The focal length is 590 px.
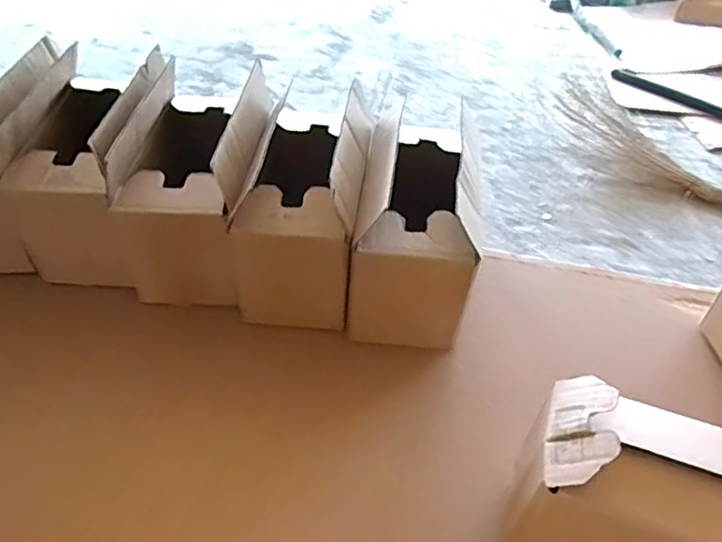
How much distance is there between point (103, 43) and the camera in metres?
2.57

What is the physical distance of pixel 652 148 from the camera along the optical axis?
7.404 ft

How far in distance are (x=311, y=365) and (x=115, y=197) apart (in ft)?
0.97

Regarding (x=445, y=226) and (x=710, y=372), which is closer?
(x=445, y=226)

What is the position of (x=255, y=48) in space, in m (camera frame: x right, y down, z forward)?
(-0.494, -1.039, 2.762)

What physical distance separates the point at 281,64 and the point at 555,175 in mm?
1301

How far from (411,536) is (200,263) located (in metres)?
0.37

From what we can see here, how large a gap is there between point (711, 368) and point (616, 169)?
67.82 inches

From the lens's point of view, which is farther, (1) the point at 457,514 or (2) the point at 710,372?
(2) the point at 710,372

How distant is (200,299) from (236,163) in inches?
6.96

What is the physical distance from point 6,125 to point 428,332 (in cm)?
51.9

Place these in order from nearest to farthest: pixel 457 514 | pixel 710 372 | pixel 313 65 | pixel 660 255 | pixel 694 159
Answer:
pixel 457 514 → pixel 710 372 → pixel 660 255 → pixel 694 159 → pixel 313 65

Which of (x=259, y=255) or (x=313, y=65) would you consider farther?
(x=313, y=65)

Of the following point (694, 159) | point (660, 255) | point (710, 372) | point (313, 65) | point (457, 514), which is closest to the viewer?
point (457, 514)

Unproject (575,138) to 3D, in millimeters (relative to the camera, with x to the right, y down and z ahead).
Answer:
(838, -519, 2355)

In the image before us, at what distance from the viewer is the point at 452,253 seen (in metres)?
0.62

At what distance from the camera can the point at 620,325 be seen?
0.78 metres

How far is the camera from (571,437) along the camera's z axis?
17.21 inches

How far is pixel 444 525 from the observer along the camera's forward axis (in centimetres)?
56.8

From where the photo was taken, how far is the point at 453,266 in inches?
24.58

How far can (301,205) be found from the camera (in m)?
0.64

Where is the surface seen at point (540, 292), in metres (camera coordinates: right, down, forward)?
(0.242, 0.029, 0.807)

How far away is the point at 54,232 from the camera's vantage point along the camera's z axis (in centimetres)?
73.7
